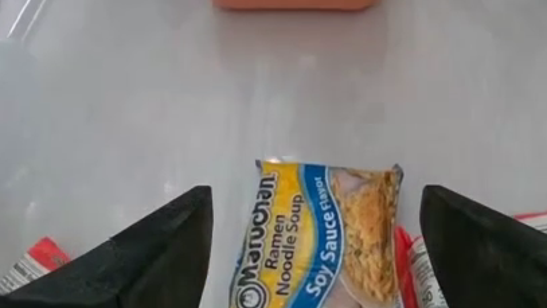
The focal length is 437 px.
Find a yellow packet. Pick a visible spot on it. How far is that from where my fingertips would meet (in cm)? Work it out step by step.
Where the fingertips would meet: pixel (321, 208), depth ≈ 11.0 cm
Yellow packet: pixel (317, 248), depth ≈ 27.4 cm
Ahead = object depth - fingertip depth = 27.4 - 11.0 = 16.4 cm
Right of the fingertips ≈ 1.3 cm
Down from the fingertips ≈ 5.4 cm
Straight-line distance = √(ahead² + right² + down²) = √(16.4² + 1.3² + 5.4²) = 17.3 cm
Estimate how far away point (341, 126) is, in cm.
36.1
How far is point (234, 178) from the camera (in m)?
0.344
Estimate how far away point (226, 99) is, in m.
0.391
